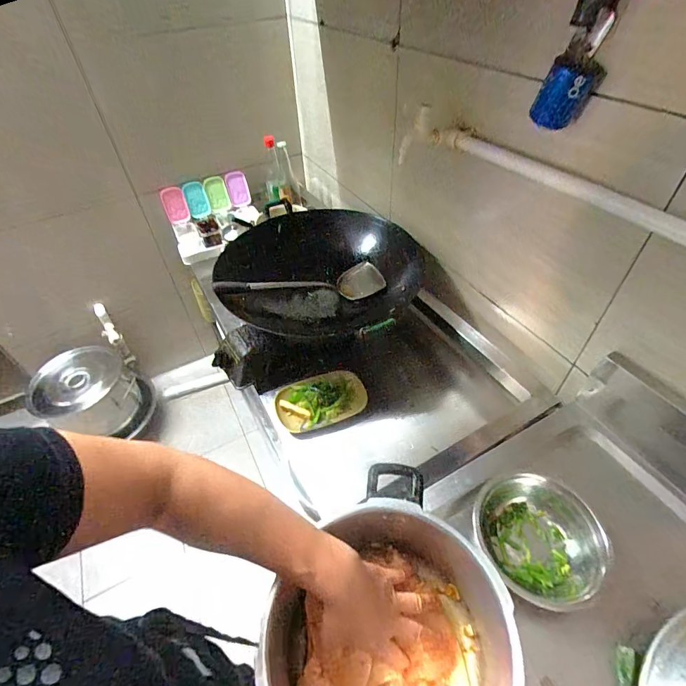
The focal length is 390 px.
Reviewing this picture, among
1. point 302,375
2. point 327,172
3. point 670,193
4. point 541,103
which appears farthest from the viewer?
point 327,172

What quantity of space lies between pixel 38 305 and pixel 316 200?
1189mm

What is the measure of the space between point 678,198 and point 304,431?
72.0 centimetres

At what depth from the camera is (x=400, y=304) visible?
0.960m

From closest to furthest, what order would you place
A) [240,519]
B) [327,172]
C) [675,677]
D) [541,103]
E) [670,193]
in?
[240,519] < [675,677] < [670,193] < [541,103] < [327,172]

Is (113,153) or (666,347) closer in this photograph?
(666,347)

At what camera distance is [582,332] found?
2.254 feet

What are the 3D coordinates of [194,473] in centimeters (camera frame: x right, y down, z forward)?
(-13.4, 11.7, 35.5)

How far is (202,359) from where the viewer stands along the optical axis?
200.3 cm

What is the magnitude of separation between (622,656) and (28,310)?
1.961 meters

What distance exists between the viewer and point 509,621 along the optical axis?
0.377 metres

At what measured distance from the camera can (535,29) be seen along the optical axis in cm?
68.4

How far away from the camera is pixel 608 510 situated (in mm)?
724

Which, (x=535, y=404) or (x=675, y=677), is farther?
(x=535, y=404)

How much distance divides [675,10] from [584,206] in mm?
229

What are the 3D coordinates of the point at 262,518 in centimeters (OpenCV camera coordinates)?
(-7.4, 16.0, 36.0)

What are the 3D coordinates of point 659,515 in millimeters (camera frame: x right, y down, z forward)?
(537, 292, 675)

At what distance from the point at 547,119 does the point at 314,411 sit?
66.4cm

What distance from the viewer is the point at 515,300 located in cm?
79.7

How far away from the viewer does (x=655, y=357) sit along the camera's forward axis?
1.972 ft

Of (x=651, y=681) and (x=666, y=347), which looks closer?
(x=651, y=681)

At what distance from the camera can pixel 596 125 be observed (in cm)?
53.0

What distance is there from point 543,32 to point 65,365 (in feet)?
5.725
